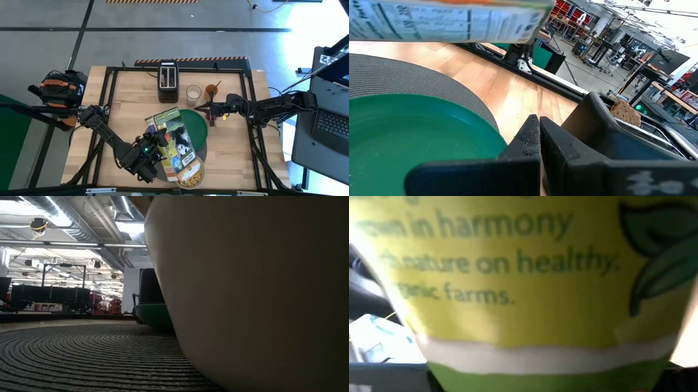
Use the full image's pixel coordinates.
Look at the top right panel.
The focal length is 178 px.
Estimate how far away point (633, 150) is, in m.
0.237
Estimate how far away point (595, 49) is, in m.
4.898
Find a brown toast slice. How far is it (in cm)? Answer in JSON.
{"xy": [624, 111], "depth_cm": 29.5}
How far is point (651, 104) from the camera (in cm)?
299.7
